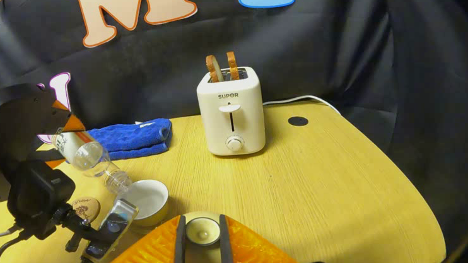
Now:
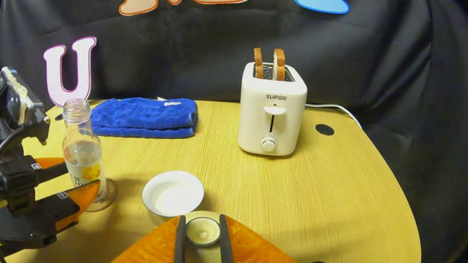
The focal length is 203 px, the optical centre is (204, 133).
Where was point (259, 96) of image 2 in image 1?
[213, 98]
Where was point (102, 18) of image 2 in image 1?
[71, 53]
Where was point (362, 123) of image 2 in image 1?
[340, 108]
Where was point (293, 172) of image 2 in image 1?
[266, 167]
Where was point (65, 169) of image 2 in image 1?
moved
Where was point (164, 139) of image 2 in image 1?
[140, 158]
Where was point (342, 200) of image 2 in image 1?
[324, 186]
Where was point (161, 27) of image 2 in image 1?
[124, 53]
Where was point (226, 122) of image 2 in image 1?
[198, 132]
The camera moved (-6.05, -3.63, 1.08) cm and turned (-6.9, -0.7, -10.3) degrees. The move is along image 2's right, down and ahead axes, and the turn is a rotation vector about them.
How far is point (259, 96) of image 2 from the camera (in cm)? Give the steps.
Same point in image 1: (213, 98)
Lens distortion: too large to triangulate
Depth by eye ≈ 33.9 cm
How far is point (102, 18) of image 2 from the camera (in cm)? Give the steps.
Same point in image 1: (71, 53)
Lens distortion: too large to triangulate
Depth by eye ≈ 51.3 cm
